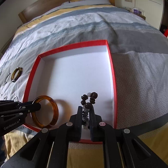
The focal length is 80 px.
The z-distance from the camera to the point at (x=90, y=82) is 17.1 centimeters.
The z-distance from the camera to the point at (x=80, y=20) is 37.3 centimeters.
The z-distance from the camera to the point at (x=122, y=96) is 14.2 centimeters.
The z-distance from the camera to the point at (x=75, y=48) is 18.9 centimeters.
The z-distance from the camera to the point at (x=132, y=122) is 11.7 centimeters.
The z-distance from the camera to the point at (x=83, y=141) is 9.9 centimeters.
